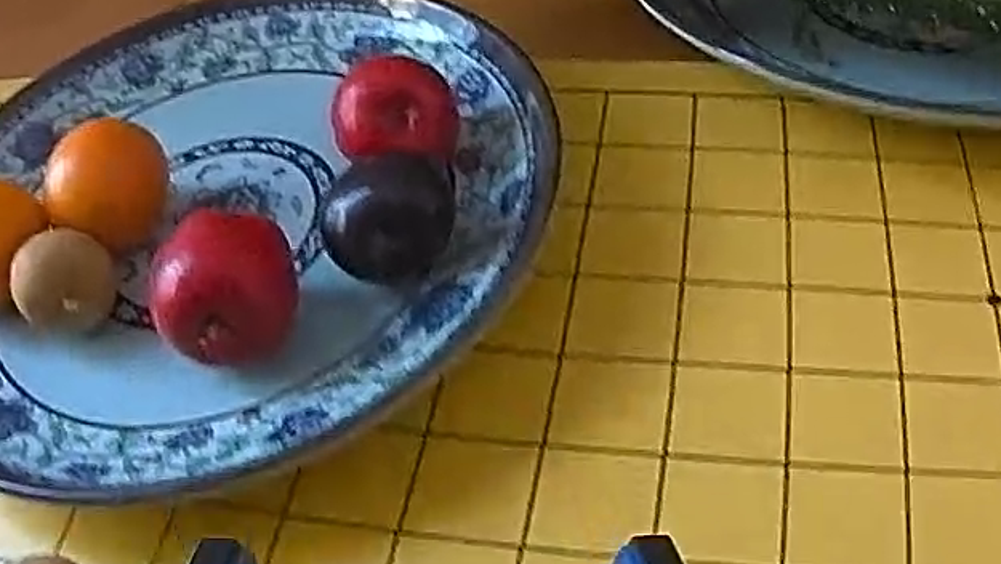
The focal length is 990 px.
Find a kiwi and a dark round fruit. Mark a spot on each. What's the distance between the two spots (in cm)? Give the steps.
Kiwi: pixel (60, 277), depth ≈ 20.7 cm
Dark round fruit: pixel (389, 212), depth ≈ 20.0 cm
Offset in the image plane ≈ 7.5 cm
Depth offset = 20.7 - 20.0 = 0.7 cm
Distance = √(offset in the image plane² + depth offset²) = √(7.5² + 0.7²) = 7.5 cm
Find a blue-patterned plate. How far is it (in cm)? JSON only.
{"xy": [87, 422], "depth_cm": 20.1}
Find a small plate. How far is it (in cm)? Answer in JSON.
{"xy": [860, 53], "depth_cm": 24.2}
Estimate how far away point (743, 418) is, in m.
0.183
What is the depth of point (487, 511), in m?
0.180
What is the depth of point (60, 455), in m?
0.190
